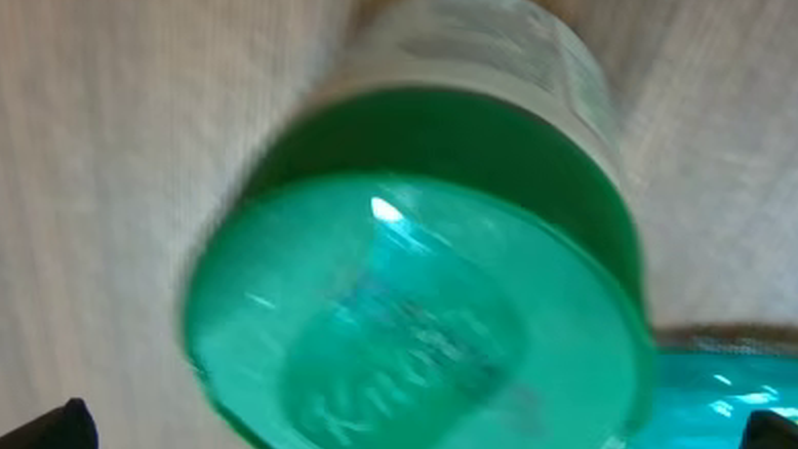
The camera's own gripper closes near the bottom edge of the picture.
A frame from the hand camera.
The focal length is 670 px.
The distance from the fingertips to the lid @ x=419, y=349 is 18 millimetres.
